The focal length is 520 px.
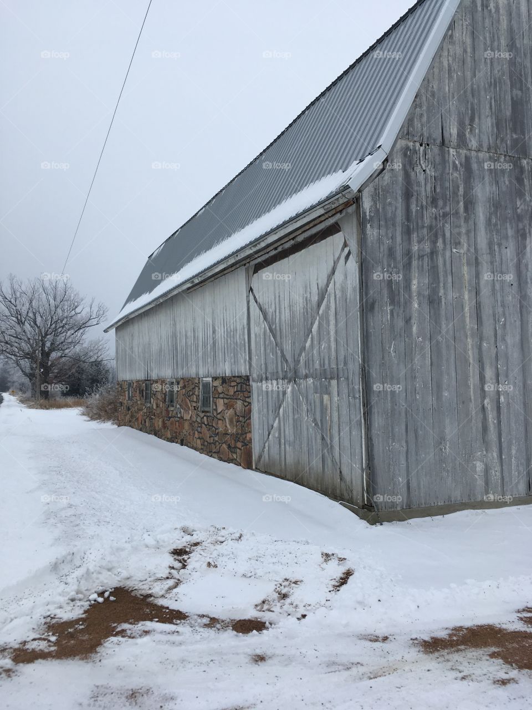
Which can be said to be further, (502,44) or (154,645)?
(502,44)

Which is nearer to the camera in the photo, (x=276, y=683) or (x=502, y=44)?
(x=276, y=683)

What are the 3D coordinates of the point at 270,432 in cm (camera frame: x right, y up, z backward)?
(7, -125, -840)

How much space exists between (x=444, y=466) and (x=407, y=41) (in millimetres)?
5605

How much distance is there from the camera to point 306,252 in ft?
24.1

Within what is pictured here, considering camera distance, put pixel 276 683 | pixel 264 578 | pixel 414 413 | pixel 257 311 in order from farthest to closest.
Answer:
pixel 257 311, pixel 414 413, pixel 264 578, pixel 276 683

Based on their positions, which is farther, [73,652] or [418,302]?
[418,302]

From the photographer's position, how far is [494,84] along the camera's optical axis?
7.17m

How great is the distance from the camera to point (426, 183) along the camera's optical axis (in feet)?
21.8

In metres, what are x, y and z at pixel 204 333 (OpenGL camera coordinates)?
(-1.31, 0.46, -11.22)

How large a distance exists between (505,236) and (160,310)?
960 cm

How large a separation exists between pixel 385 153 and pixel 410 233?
3.45 feet

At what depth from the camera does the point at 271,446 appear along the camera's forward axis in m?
8.34

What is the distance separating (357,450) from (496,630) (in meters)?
2.76

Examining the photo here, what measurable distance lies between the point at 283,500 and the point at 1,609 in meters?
3.95

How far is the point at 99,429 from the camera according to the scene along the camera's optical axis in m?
19.0

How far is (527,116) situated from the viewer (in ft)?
24.3

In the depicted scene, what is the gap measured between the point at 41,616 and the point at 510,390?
603cm

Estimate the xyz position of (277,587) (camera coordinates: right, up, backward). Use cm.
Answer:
(10, -197, -444)

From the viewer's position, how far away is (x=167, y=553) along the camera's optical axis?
523 centimetres

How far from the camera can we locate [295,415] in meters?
7.68

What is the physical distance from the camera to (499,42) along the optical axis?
7.21 meters

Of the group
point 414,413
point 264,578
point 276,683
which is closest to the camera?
point 276,683
